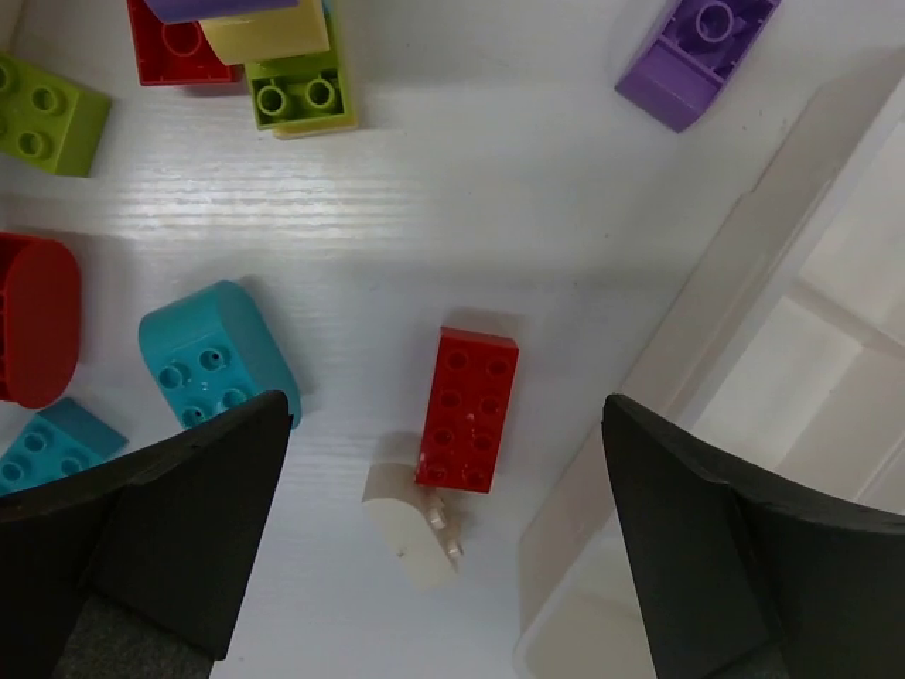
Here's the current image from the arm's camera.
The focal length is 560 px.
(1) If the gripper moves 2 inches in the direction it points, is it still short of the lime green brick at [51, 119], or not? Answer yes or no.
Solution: Yes
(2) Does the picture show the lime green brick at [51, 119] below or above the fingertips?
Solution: Above
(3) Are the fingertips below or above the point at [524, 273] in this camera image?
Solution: Below
